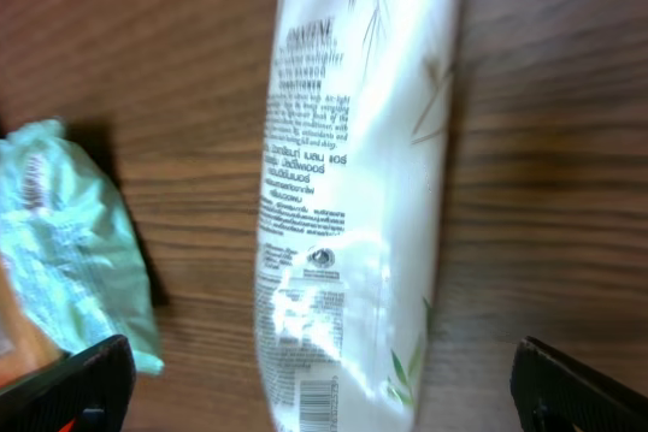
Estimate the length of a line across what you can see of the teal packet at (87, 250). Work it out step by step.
Real size ≈ 6.7 cm
Endpoints: (9, 278), (133, 234)
Size in pixels = √((133 - 9)² + (278 - 234)²) = 132 px
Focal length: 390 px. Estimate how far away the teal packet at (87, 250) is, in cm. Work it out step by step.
Depth = focal length × real size / size in pixels = 390 × 6.7 / 132 = 19.8 cm
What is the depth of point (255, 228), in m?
0.173
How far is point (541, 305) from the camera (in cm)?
14.0
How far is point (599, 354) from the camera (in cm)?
13.7
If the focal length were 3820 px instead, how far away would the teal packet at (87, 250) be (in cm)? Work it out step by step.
Depth = focal length × real size / size in pixels = 3820 × 6.7 / 132 = 193.9 cm
